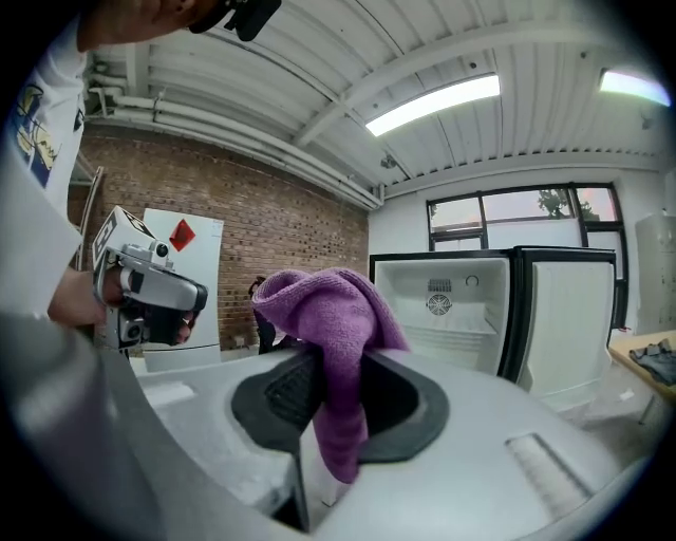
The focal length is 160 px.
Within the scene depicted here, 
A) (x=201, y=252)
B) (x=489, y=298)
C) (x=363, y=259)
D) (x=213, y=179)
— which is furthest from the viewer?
(x=363, y=259)

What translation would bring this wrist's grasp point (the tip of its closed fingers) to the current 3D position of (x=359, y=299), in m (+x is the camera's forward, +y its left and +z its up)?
(-0.008, -0.018, 0.033)

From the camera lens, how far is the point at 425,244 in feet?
8.007

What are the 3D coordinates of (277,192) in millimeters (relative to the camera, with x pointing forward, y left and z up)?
(1727, 778, 888)

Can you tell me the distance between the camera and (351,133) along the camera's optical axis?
1.559 m

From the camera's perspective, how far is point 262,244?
1.611 m

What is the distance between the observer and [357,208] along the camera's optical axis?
2821mm

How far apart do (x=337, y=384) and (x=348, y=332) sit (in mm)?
37

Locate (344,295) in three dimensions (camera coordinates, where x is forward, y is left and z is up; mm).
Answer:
(98, -1, -17)

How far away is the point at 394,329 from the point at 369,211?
3224mm

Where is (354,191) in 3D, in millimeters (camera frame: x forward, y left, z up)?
(2287, -178, 1146)

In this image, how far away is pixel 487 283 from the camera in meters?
0.430

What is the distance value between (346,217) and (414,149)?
1.434 meters

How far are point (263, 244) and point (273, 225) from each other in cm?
25.0

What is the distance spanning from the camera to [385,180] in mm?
2515

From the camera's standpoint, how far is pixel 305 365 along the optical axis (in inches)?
3.14

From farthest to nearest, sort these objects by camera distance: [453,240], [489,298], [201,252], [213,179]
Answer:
1. [453,240]
2. [213,179]
3. [201,252]
4. [489,298]

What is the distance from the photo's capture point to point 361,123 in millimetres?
1391

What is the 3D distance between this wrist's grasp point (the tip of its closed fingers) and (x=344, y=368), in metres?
0.022

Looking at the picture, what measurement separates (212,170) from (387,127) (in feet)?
5.585

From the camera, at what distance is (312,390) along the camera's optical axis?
8.3 centimetres

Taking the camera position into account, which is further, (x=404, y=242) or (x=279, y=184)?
(x=404, y=242)

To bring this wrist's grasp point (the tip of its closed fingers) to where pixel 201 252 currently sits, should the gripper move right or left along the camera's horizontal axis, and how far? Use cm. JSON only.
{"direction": "left", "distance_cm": 83.6}

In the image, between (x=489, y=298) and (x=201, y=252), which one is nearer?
(x=489, y=298)

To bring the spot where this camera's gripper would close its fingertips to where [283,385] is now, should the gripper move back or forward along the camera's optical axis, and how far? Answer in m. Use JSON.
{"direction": "back", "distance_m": 0.045}

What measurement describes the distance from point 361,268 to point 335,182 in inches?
61.12
